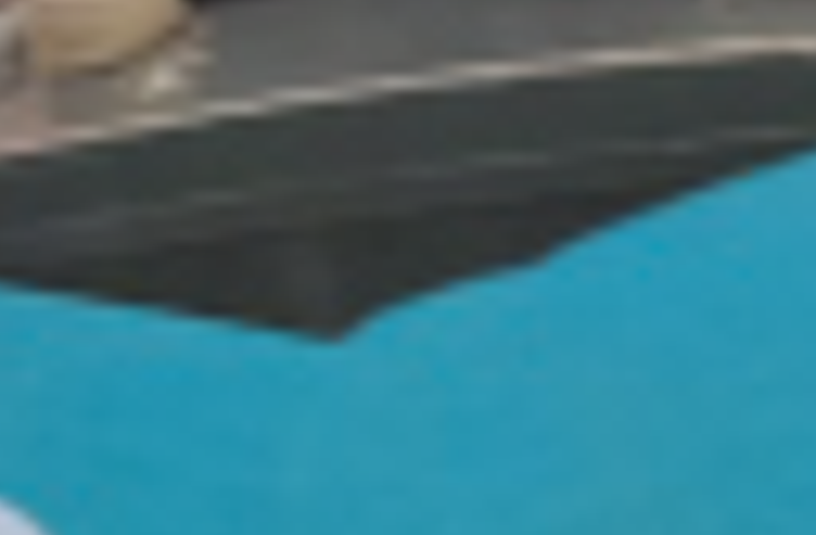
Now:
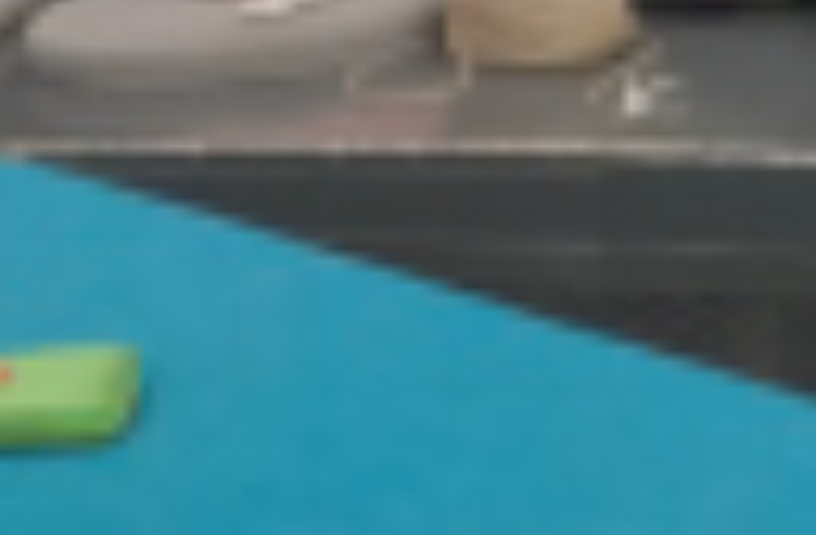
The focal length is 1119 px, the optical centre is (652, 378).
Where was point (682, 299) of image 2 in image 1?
[198, 246]
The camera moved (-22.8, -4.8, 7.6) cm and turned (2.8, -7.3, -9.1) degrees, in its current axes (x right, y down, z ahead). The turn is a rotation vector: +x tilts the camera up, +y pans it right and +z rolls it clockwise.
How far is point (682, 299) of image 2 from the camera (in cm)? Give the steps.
In image 1: (198, 246)
Lens distortion: too large to triangulate
Estimated depth: about 70.8 cm
